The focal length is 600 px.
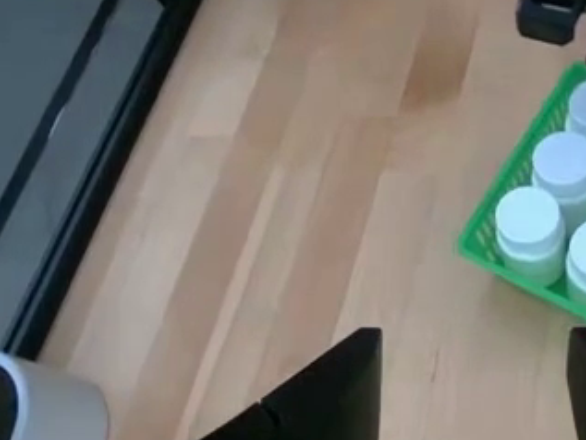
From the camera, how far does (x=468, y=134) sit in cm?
44.3

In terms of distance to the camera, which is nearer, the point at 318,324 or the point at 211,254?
the point at 318,324

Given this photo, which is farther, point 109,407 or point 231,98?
point 231,98

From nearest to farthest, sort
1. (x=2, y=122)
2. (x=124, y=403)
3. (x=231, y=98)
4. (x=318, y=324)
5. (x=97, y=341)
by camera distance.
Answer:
(x=318, y=324), (x=124, y=403), (x=97, y=341), (x=231, y=98), (x=2, y=122)

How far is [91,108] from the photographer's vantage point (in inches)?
81.80

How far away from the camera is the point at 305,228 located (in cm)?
46.2

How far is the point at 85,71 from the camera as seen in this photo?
2182 millimetres

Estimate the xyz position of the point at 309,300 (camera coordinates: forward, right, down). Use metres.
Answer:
(0.432, 0.013, 0.058)

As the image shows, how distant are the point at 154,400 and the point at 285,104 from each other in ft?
0.853

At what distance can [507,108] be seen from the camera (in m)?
0.439

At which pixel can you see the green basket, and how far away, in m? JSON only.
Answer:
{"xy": [492, 241], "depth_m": 0.348}

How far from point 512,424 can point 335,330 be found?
13.5cm

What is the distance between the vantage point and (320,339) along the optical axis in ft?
1.362

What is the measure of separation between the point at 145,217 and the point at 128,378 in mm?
136

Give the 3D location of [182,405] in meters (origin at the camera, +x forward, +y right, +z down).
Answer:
(0.435, -0.076, 0.131)

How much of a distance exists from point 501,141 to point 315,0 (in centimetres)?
24.5

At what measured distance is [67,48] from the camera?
2.274 meters

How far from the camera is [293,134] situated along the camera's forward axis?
51.0cm
